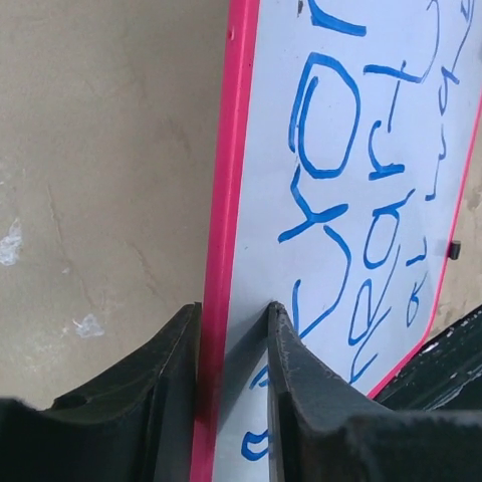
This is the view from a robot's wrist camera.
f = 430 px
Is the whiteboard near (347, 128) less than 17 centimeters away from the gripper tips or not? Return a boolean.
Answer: True
